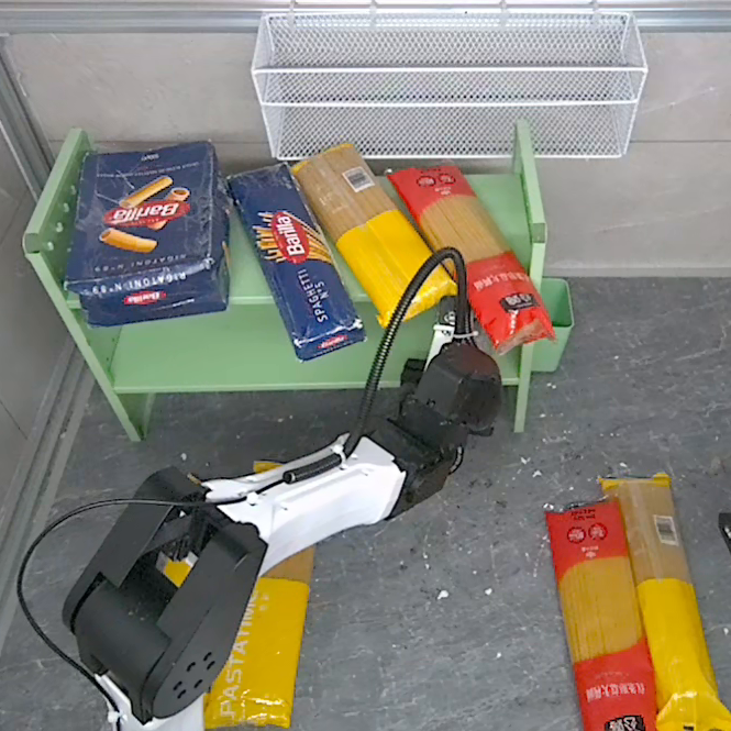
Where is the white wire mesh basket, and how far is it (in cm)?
(317, 99), 95.2 cm
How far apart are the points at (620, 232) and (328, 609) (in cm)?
68.3
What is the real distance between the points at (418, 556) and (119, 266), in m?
0.46
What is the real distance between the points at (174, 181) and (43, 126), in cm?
34.3
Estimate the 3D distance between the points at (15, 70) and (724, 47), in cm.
88.2
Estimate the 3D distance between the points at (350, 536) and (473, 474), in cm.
17.2
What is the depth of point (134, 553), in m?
0.50
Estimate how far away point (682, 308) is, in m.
1.19
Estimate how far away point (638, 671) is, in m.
0.83
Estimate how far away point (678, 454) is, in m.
1.03
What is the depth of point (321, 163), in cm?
92.2
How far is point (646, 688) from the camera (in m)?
0.82
